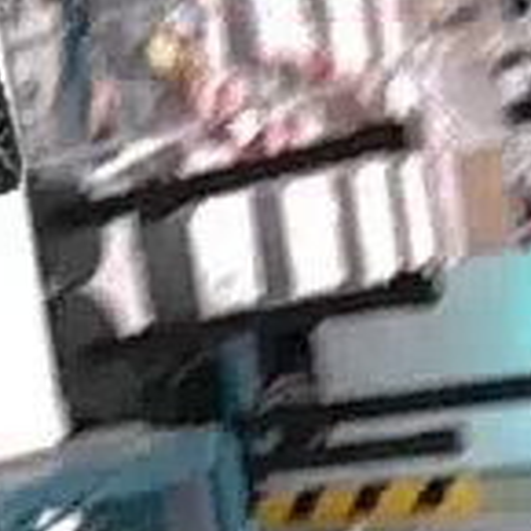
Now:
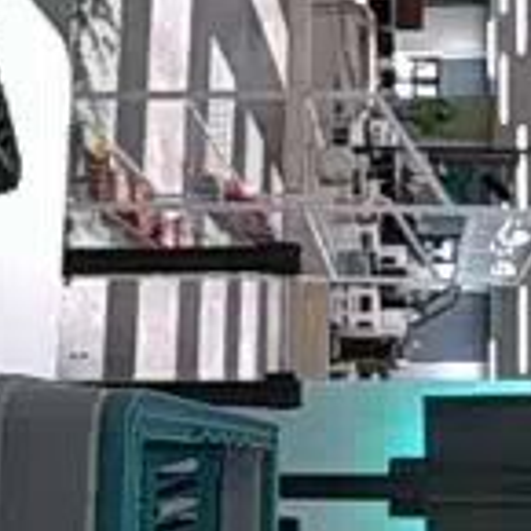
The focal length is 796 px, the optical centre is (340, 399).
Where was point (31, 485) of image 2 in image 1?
out of view
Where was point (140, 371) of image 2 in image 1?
[302, 279]
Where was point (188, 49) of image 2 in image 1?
out of view
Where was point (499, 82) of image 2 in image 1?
out of view
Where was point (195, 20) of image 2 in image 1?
out of view
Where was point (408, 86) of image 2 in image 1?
out of view
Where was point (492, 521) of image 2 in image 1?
out of view
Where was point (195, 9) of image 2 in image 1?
out of view
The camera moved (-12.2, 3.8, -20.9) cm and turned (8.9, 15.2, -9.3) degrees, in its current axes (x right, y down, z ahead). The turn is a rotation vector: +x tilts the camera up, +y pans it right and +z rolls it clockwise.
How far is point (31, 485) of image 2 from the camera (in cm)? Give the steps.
Match in image 1: out of view, so can't triangulate
Estimated depth ≈ 29.4 cm
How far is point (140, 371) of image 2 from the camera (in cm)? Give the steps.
Match in image 1: (302, 279)
Lens distortion: small
With the camera's turn undone = (302, 279) rotated by (-8.9, -15.2, 9.3) degrees = (96, 379)
Disparity in x = 96 − 140 = -44 px
Pixels from centre = 96 − 340 = -244 px
Depth = (focal length × move right − pixels from centre × move ahead) ÷ disparity = (796 × (-12.2) − (-244) × (-20.9)) ÷ (-44) = (-9711.2 − 5099.6) ÷ (-44) = -14810.8 ÷ (-44) = 336.6 cm
